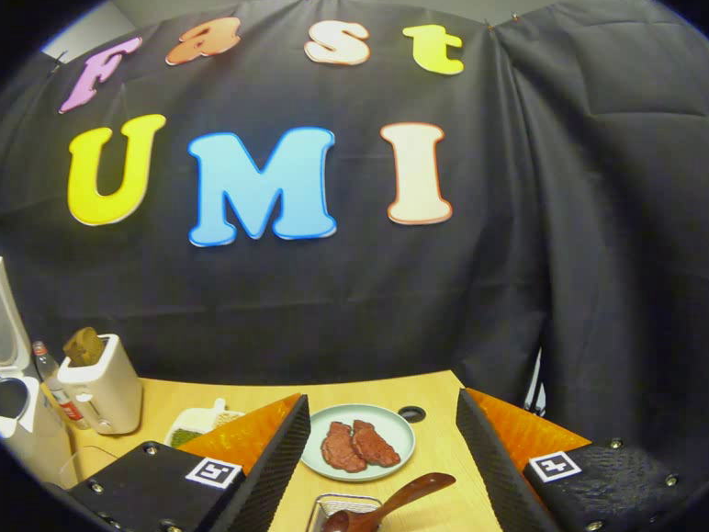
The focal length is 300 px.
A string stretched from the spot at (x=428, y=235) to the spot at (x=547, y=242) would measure 31.5cm.
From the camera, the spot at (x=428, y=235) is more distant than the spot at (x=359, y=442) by 31.1cm.
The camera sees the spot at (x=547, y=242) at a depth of 63.3cm.
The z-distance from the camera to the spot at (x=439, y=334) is 71.2cm.
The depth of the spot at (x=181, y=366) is 62.6cm.
